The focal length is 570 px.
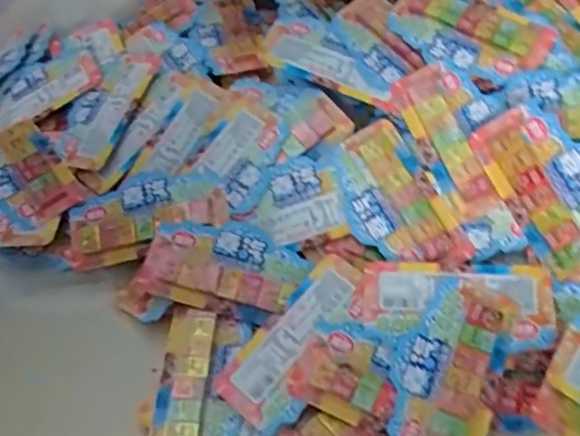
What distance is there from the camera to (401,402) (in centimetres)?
42.2

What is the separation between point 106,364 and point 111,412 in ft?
0.133

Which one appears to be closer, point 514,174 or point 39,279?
point 514,174

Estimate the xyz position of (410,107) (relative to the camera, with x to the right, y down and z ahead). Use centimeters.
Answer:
(10.8, -9.9, 51.1)

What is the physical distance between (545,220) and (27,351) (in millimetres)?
444

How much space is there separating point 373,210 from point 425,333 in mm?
116

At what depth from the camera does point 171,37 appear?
2.097ft

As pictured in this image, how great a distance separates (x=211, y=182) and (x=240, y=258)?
0.263 feet

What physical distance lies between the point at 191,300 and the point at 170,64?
26.3cm

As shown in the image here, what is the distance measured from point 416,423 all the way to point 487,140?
233mm

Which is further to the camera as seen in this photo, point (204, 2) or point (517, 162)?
point (204, 2)

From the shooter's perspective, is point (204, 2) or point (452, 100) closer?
point (452, 100)

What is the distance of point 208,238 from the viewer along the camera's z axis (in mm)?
499

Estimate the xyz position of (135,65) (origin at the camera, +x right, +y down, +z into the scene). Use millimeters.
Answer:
(-161, -159, 610)

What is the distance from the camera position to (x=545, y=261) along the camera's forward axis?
45.7cm

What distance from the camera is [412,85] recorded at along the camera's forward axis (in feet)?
1.702

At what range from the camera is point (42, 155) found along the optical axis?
0.576m

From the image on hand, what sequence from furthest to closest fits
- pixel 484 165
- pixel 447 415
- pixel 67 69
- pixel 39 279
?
1. pixel 67 69
2. pixel 39 279
3. pixel 484 165
4. pixel 447 415

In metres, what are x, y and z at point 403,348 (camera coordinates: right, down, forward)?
(0.086, 0.100, 0.434)

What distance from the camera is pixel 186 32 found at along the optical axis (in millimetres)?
641

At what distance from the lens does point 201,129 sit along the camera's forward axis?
0.560 meters

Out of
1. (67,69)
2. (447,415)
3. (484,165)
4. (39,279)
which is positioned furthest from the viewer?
(67,69)

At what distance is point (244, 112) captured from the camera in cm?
54.1
